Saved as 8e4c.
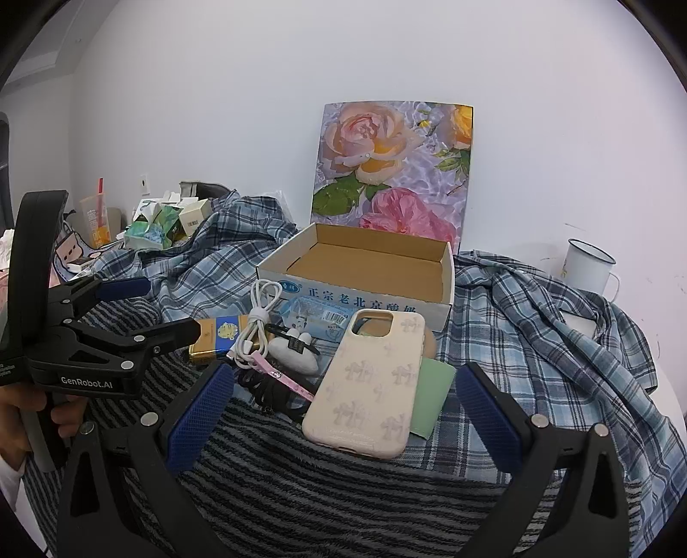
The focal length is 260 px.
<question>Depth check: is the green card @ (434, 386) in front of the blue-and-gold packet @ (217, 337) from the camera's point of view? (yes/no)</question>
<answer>yes</answer>
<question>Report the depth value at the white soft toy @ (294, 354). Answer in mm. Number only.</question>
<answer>208</answer>
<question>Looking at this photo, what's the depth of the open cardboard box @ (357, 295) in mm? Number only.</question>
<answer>289</answer>
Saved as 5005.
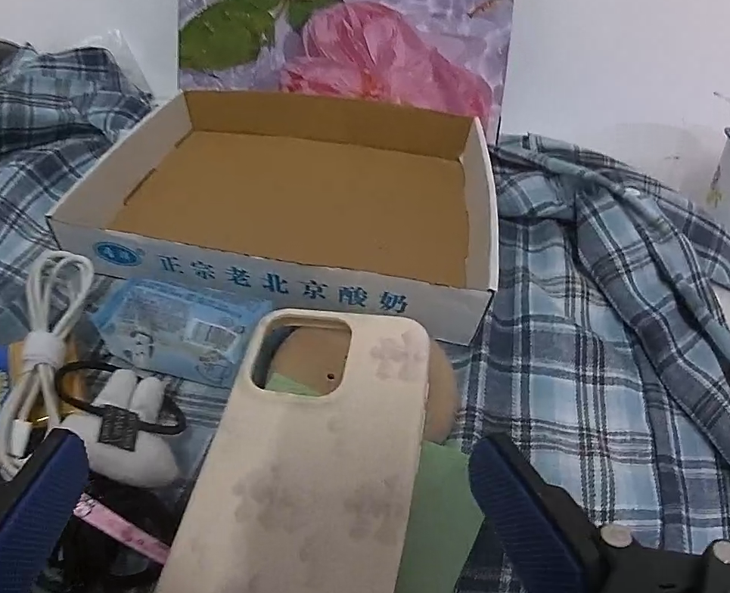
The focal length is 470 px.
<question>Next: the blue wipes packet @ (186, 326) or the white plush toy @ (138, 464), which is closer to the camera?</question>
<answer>white plush toy</answer>
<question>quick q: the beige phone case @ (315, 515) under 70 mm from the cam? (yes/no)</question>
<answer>no</answer>
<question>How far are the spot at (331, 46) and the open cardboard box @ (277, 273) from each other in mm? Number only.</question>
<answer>235</answer>
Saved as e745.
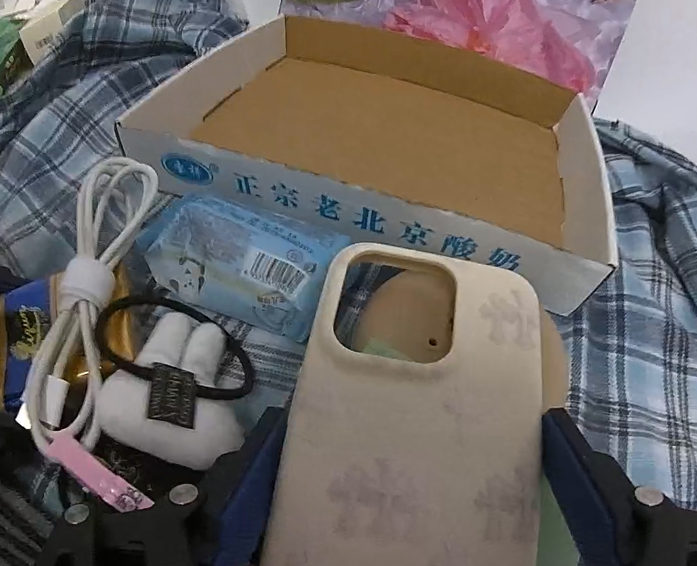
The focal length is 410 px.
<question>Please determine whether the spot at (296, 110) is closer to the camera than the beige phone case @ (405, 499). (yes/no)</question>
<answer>no</answer>
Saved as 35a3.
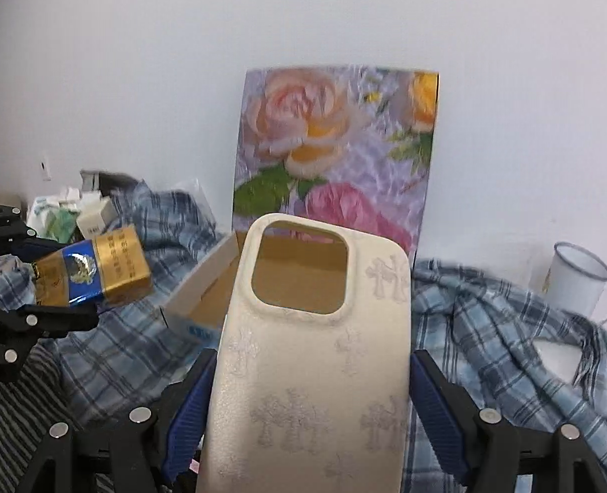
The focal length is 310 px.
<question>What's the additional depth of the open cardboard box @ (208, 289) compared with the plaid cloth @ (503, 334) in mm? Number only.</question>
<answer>111</answer>
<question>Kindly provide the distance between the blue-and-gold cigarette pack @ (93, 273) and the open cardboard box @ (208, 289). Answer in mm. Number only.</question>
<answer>228</answer>
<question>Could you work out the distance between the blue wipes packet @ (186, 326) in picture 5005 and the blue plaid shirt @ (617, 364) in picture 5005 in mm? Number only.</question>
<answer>213</answer>
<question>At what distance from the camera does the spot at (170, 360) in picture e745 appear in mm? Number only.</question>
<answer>117</answer>
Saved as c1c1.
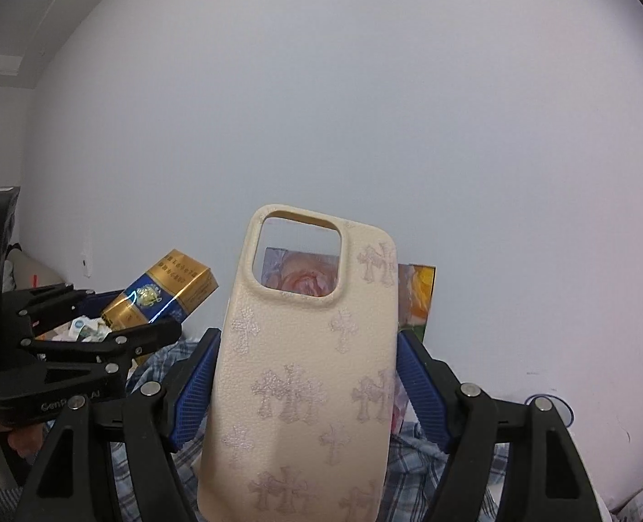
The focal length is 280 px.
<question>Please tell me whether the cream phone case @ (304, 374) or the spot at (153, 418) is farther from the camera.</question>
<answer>cream phone case @ (304, 374)</answer>
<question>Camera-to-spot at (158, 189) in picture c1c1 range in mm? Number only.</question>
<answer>592</answer>
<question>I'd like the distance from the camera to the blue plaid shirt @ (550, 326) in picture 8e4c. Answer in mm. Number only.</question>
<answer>254</answer>
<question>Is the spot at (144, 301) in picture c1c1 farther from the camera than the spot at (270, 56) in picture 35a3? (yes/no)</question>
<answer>no</answer>
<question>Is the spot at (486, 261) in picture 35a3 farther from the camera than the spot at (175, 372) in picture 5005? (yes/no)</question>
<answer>yes</answer>
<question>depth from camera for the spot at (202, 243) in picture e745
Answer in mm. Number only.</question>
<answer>145</answer>
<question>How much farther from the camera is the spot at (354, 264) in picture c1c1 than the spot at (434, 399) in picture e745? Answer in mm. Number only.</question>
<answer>21</answer>
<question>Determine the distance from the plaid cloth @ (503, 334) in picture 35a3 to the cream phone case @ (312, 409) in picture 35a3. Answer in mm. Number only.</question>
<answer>282</answer>
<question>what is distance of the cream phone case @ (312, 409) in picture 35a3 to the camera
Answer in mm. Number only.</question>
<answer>90</answer>
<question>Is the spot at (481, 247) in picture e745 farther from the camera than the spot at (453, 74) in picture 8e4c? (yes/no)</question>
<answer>no</answer>
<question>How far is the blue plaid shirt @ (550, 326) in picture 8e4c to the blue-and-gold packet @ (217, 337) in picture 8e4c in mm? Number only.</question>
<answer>382</answer>
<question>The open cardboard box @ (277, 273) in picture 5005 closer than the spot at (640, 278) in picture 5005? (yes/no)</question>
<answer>yes</answer>
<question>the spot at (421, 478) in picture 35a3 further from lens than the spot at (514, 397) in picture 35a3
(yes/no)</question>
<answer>no</answer>
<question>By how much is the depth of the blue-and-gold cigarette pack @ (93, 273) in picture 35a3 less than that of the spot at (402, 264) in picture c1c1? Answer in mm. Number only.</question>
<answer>256</answer>
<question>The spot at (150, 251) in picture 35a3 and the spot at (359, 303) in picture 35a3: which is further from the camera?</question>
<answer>spot at (150, 251) in picture 35a3</answer>
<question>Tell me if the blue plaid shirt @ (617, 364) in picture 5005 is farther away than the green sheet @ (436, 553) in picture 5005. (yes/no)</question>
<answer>yes</answer>
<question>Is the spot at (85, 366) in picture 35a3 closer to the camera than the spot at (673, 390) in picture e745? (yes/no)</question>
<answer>no</answer>
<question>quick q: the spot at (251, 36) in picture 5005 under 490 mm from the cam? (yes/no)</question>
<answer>yes</answer>
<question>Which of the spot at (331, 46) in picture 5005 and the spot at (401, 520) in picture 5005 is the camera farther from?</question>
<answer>spot at (331, 46) in picture 5005</answer>
